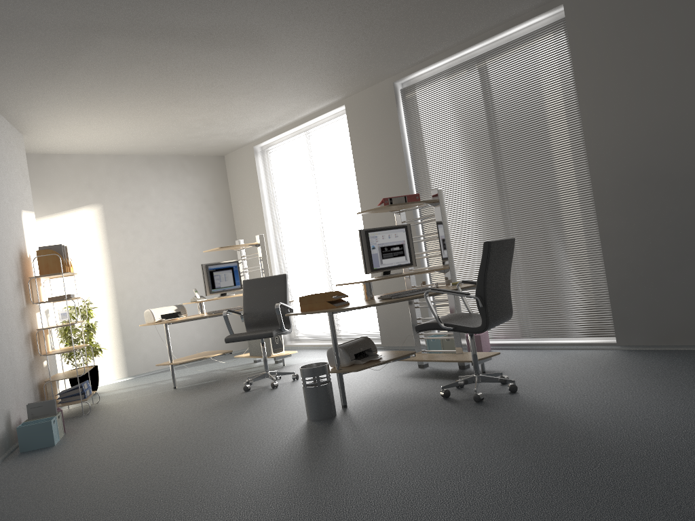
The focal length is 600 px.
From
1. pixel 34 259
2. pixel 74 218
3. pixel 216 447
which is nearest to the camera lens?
pixel 216 447

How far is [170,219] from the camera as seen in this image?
28.0 ft

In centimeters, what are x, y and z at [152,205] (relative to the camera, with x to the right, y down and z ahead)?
(-271, -76, 837)

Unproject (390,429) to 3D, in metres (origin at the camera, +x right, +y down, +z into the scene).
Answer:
(0.26, 1.03, 3.66)

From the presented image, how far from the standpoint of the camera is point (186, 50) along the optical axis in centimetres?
498

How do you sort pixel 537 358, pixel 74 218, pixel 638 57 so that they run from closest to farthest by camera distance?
pixel 638 57 < pixel 537 358 < pixel 74 218

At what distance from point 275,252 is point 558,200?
4377 millimetres

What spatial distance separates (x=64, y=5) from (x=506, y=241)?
333 centimetres

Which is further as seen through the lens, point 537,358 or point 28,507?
point 537,358

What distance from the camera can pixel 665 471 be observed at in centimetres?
245

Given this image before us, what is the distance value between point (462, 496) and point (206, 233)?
7.00m

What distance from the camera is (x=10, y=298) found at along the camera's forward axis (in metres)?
5.26

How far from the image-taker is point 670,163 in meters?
4.56

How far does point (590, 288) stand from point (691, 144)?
1.40 m

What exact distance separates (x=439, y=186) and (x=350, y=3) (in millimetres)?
2307

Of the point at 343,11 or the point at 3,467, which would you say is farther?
the point at 343,11

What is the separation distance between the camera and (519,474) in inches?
104

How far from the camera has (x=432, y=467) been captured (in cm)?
291

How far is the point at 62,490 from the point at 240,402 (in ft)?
6.19

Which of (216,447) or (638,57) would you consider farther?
(638,57)

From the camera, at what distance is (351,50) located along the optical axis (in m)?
5.56

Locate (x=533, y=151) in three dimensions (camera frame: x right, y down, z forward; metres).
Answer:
(1.69, -0.99, 5.47)

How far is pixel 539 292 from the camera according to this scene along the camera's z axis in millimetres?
5574
